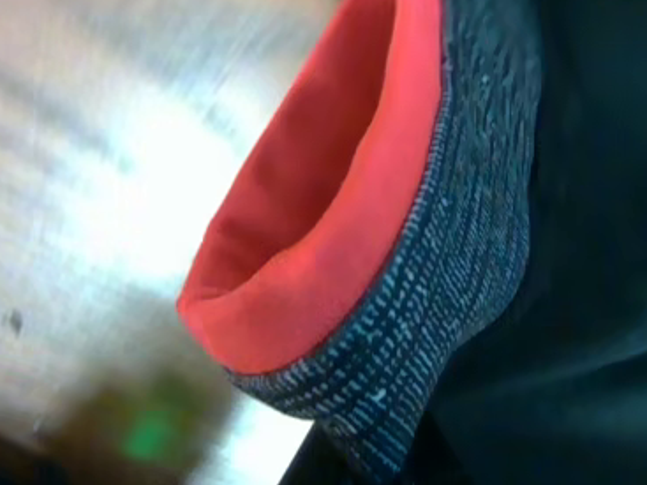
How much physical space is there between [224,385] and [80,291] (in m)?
0.059

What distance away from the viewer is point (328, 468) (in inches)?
2.71

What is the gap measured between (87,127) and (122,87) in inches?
0.67

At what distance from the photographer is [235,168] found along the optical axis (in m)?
0.185

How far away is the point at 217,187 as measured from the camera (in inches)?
7.39

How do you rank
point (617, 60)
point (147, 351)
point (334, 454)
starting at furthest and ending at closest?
point (147, 351), point (617, 60), point (334, 454)

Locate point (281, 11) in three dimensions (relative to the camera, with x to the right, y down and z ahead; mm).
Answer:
(-12, -68, 168)

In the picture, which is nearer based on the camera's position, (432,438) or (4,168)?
(432,438)

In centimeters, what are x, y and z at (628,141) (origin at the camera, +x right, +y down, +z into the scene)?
(9.6, -3.2, 17.1)

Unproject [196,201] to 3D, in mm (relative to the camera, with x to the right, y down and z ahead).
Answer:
(-40, -13, 189)

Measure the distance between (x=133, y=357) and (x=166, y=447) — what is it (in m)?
0.039

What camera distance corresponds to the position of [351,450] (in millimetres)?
75

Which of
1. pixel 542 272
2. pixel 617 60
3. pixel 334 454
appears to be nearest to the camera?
pixel 334 454

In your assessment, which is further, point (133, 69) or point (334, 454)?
point (133, 69)

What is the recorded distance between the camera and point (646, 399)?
0.195 meters

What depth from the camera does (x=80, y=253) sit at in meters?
0.195

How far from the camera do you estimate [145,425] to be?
21.9 cm

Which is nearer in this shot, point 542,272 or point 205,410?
point 542,272

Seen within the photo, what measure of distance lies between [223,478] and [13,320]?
0.095m

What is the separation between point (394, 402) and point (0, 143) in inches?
6.27

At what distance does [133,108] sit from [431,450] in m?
0.145

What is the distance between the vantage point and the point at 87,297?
0.659ft

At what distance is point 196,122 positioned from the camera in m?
0.180
